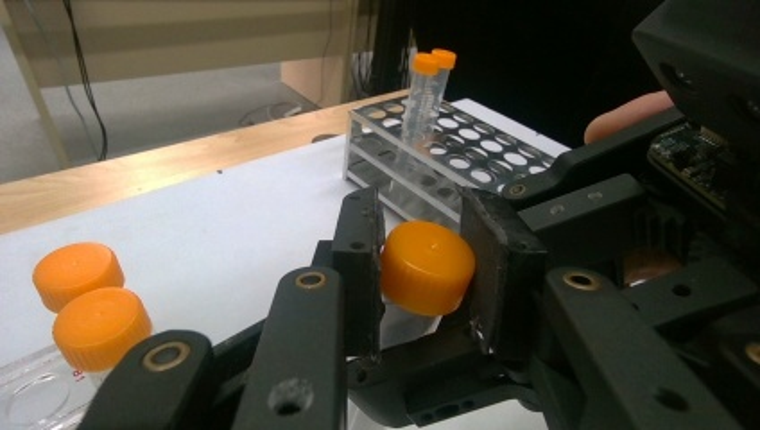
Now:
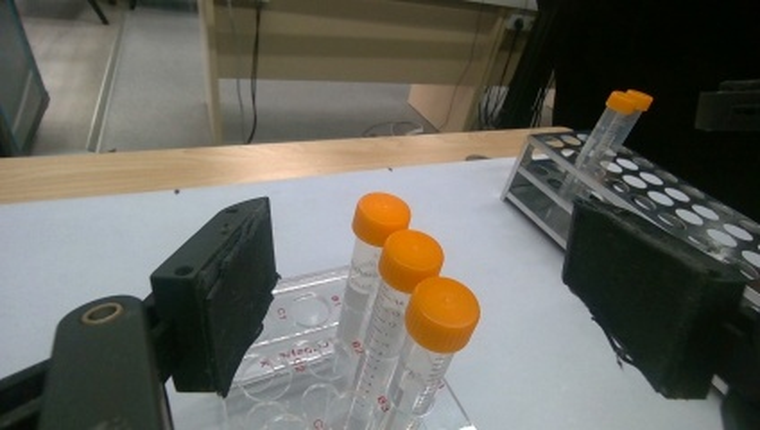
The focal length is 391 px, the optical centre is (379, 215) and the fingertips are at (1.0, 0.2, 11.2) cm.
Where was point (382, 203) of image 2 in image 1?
[72, 260]
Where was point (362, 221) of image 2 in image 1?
[40, 288]
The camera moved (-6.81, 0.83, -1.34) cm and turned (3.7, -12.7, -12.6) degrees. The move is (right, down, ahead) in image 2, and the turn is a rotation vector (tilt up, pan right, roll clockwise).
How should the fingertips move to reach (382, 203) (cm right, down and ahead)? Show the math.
Same point in image 1: (72, 260)
Lens distortion: small
Without the rotation = (72, 260) rotated by (-3.7, 12.7, 12.6) degrees = (187, 227)
Parallax in x = 187 - 382 = -195 px
Pixels from centre = 187 - 379 = -192 px
Depth = (focal length · move right - pixels from centre · move ahead) / parallax = (391 · (-6.81) - (-192) · (-1.34)) / (-195) = (-2662.71 - 257.28) / (-195) = -2919.99 / (-195) = 15.0 cm
Right of the camera = (x - centre x) · depth / focal length = (382 - 379) · 15.0 / 391 = 0.1 cm
Down from the camera = (y - centre y) · depth / focal length = (203 - 215) · 15.0 / 391 = -0.5 cm
Offset = (right, down, depth) - fingertips = (0.1, -0.5, 15.0) - (1.0, 0.2, 11.2) = (-0.9, -0.7, 3.8) cm
Between the fingers? no
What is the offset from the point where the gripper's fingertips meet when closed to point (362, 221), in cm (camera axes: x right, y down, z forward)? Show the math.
Same point in image 1: (40, 288)
Lens distortion: small
Without the rotation = (40, 288) rotated by (-3.7, 12.7, 12.6) degrees = (158, 245)
Parallax in x = 158 - 362 = -204 px
Pixels from centre = 158 - 379 = -221 px
Depth = (focal length · move right - pixels from centre · move ahead) / parallax = (391 · (-6.81) - (-221) · (-1.34)) / (-204) = (-2662.71 - 296.14) / (-204) = -2958.85 / (-204) = 14.5 cm
Right of the camera = (x - centre x) · depth / focal length = (362 - 379) · 14.5 / 391 = -0.6 cm
Down from the camera = (y - centre y) · depth / focal length = (221 - 215) · 14.5 / 391 = 0.2 cm
Offset = (right, down, depth) - fingertips = (-0.6, 0.2, 14.5) - (1.0, 0.2, 11.2) = (-1.6, 0.0, 3.3) cm
Between the fingers? no
